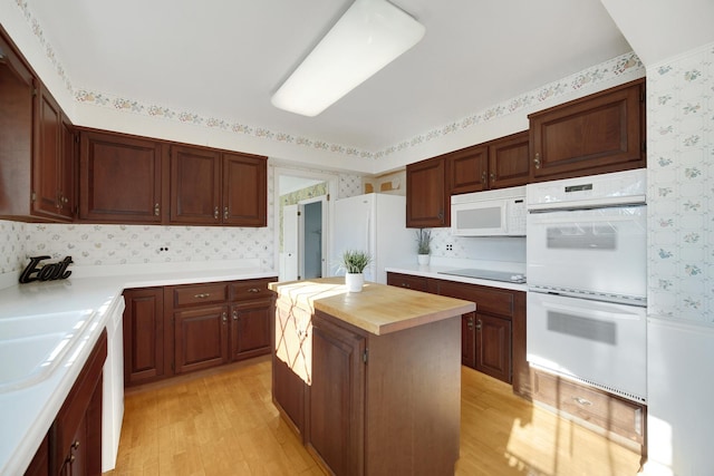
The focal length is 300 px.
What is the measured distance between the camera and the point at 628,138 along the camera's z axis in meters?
1.79

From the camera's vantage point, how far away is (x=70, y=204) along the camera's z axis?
2299 mm

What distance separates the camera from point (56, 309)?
1.49m

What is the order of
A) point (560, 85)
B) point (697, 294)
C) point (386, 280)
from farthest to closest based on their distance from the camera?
point (386, 280), point (560, 85), point (697, 294)

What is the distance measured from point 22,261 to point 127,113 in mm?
1413

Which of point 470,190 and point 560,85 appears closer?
point 560,85

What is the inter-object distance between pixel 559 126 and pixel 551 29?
60cm

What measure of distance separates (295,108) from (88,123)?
1.70 m

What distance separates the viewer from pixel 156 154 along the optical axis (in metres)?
2.67

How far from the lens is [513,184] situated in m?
2.57

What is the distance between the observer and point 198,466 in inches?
64.2

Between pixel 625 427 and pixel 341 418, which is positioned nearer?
pixel 341 418

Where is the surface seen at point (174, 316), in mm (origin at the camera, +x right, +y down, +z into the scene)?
(-1502, 643, 2506)

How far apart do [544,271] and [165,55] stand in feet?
9.70

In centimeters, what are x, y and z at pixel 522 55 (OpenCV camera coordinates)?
(111, -123, 204)

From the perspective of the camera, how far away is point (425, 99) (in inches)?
106

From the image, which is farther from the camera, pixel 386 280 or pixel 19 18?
pixel 386 280

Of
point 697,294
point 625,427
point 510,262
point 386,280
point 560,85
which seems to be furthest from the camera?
point 386,280

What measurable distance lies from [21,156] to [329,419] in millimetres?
2082

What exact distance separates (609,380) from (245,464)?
2.14m

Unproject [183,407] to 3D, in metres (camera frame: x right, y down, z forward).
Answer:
(-1.26, 1.23, 2.20)

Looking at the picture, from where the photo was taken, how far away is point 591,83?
2.22m

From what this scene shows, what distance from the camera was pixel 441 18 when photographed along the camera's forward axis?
66.0 inches
